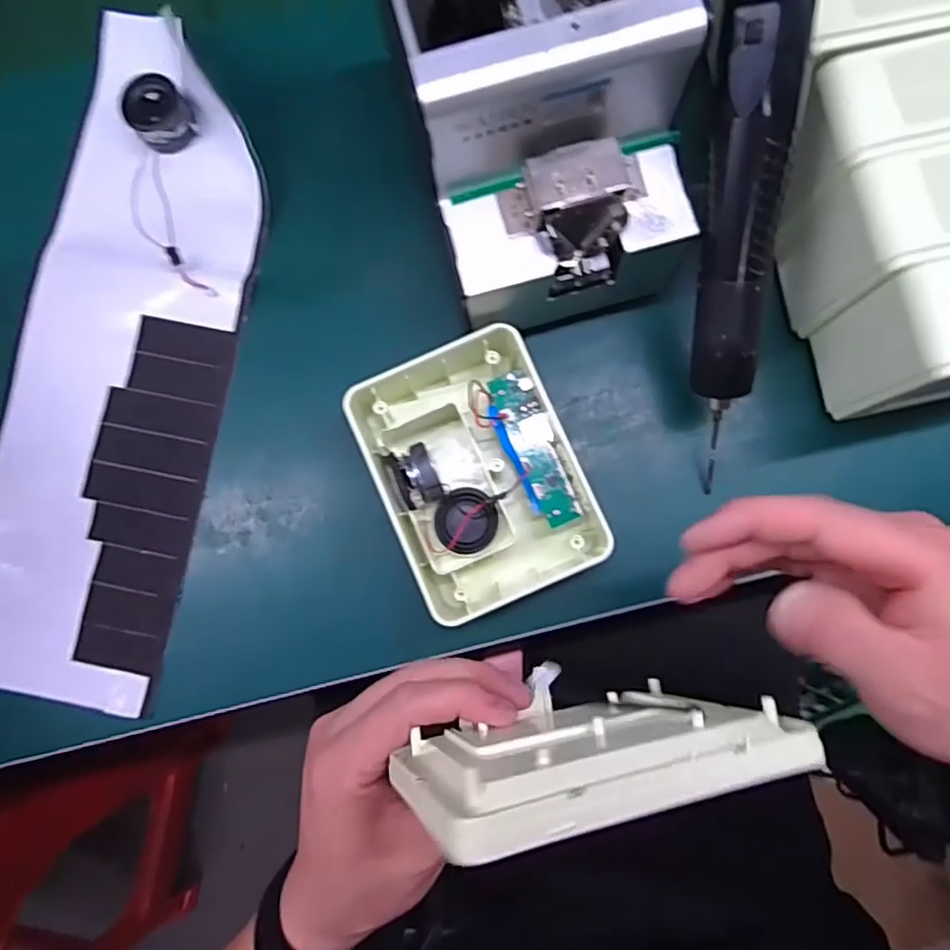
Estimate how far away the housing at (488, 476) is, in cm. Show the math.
Opposite edges: (424, 354), (531, 594)
True size ≈ 15.2 cm
Size in the image = √((531 − 424)² + (594 − 354)²) = 263 px
Focal length ≈ 620 px
Distance from the camera = focal length × true size ÷ size in the image = 620 × 15.2 ÷ 263 = 35.8 cm
